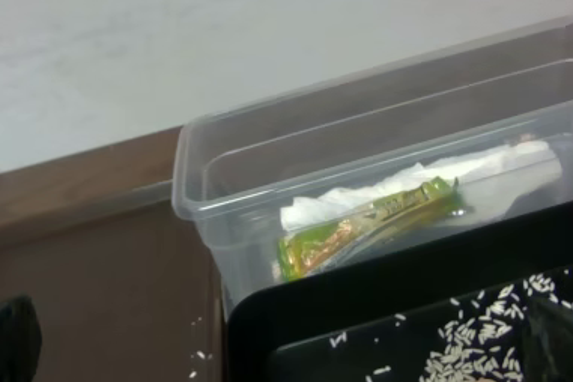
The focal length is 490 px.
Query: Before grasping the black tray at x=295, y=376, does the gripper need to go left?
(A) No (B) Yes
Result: (A) No
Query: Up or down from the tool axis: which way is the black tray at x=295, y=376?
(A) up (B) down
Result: (B) down
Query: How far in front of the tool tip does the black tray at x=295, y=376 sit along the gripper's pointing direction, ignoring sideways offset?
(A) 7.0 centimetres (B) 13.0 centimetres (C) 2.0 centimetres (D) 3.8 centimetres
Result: (B) 13.0 centimetres
